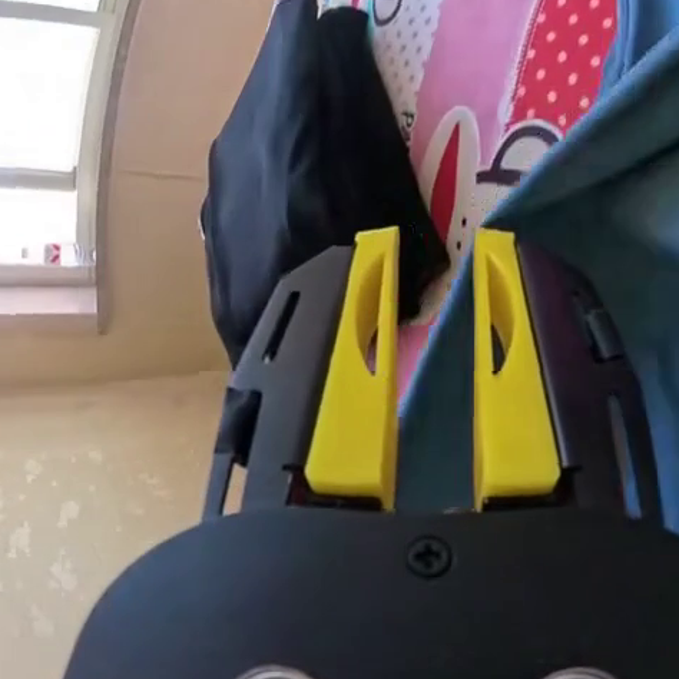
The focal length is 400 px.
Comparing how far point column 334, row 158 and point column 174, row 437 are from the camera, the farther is point column 174, row 437.
